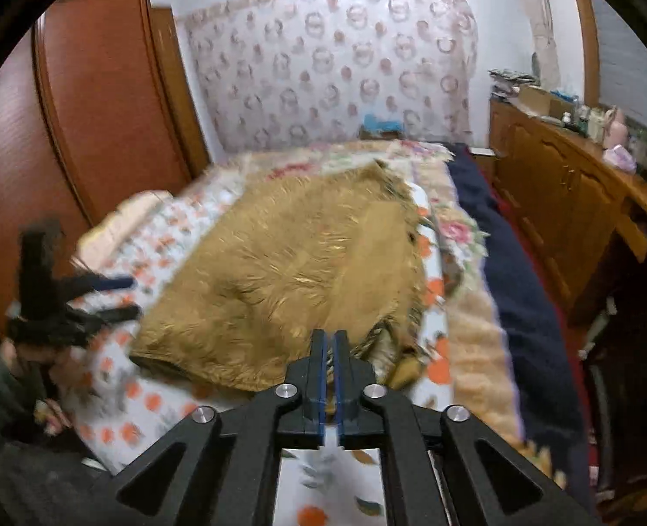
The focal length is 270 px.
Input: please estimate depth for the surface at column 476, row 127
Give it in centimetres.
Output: 165.7 cm
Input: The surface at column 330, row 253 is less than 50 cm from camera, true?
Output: yep
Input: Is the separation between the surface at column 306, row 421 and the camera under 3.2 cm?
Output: nope
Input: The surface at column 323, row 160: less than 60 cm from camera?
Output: nope
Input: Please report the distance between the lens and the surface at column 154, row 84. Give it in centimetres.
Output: 97.7 cm
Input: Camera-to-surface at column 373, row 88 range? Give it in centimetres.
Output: 168.4 cm
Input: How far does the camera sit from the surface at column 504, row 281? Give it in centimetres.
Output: 51.6 cm
